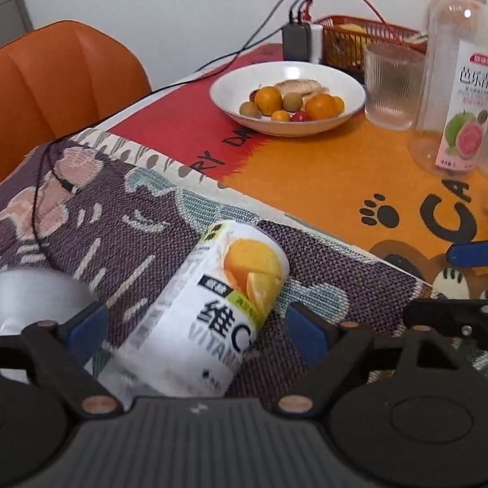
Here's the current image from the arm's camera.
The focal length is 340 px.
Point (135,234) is 0.0 inches above the table.
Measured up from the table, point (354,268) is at 0.9 inches.
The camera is 7.9 inches above the table.
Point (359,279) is 0.8 inches above the table.
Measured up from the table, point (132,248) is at 0.0 inches.
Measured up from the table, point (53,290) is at 2.6 inches.
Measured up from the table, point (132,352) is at 2.2 inches.
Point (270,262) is 2.1 inches above the table.
